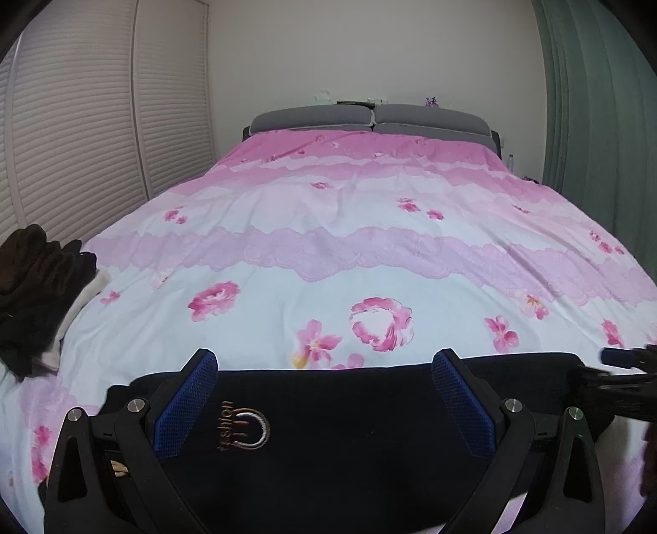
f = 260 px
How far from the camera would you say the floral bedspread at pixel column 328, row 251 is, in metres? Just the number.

0.388

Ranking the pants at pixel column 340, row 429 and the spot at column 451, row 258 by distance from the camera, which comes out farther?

spot at column 451, row 258

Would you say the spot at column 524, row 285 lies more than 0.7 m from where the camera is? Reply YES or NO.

NO

